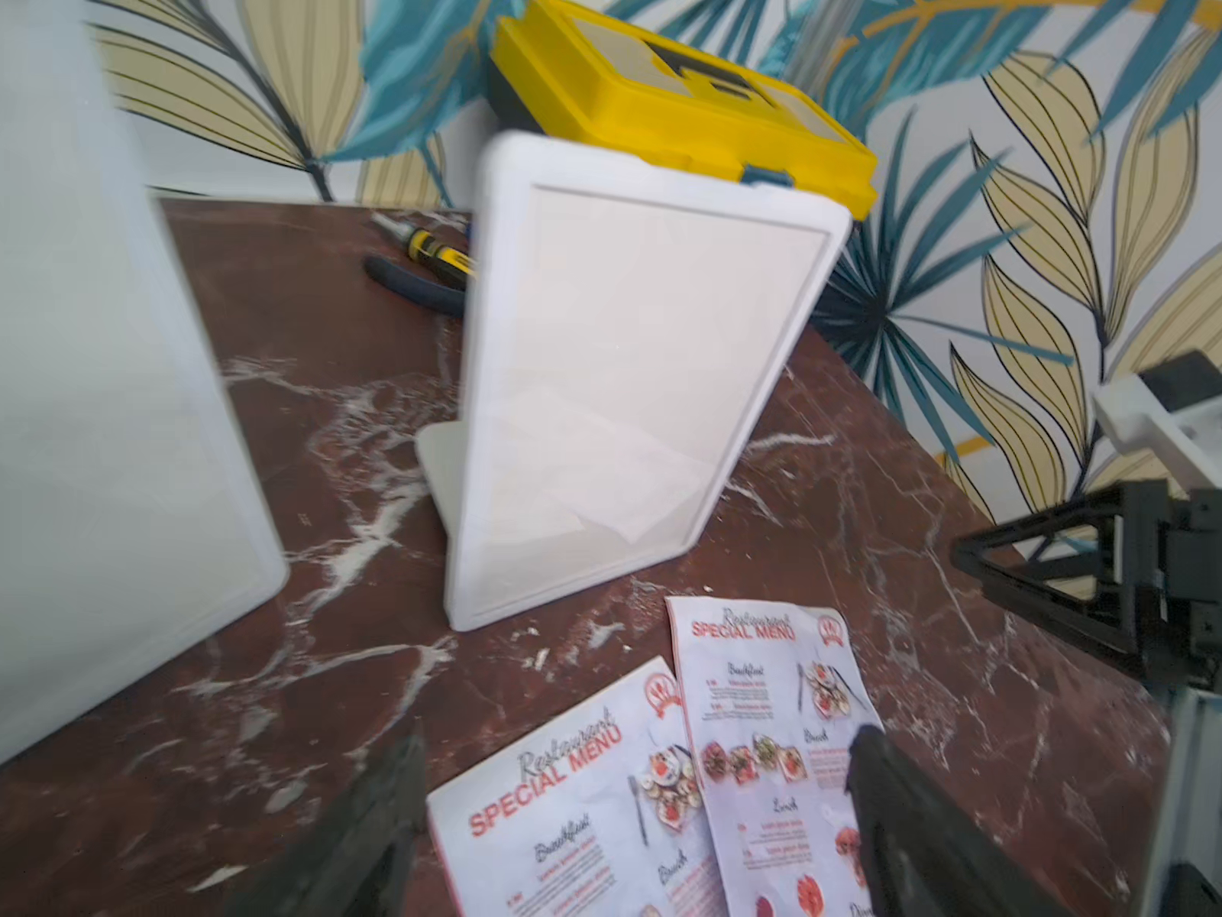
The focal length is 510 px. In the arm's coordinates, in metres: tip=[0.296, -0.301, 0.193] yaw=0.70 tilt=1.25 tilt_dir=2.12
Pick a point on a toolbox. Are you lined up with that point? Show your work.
Toolbox: pixel (683, 104)
Where the gripper would land, going straight down: (462, 871)
Gap right in the picture ≈ 0.028 m
Gap up in the picture ≈ 0.383 m
Picture right, in the arm's axes = (cos(yaw), sin(yaw)) = (cos(0.70), sin(0.70)) = (0.765, 0.644)
Picture up, in the arm's axes = (-sin(yaw), cos(yaw)) = (-0.644, 0.765)
Move = gap right · picture right + gap up · picture up = 0.028 · (0.765, 0.644) + 0.383 · (-0.644, 0.765) = (-0.225, 0.311) m
Target = tip + move = (0.296, -0.301) + (-0.225, 0.311) = (0.071, 0.010) m
Distance to move = √((-0.225)² + 0.311²) = 0.384 m
Lined up (within 0.02 m)? 0.384 ≥ 0.02, so no
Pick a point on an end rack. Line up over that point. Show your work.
End rack: pixel (619, 380)
Where the gripper would land, going straight down: (462, 871)
Gap right in the picture ≈ 0.007 m
Gap up in the picture ≈ 0.142 m
Picture right, in the arm's axes = (cos(yaw), sin(yaw)) = (cos(0.70), sin(0.70)) = (0.765, 0.644)
Picture up, in the arm's axes = (-sin(yaw), cos(yaw)) = (-0.644, 0.765)
Move = gap right · picture right + gap up · picture up = 0.007 · (0.765, 0.644) + 0.142 · (-0.644, 0.765) = (-0.086, 0.113) m
Target = tip + move = (0.296, -0.301) + (-0.086, 0.113) = (0.210, -0.188) m
Distance to move = √((-0.086)² + 0.113²) = 0.142 m
Lined up already (within 0.02 m)? 0.142 ≥ 0.02, so no
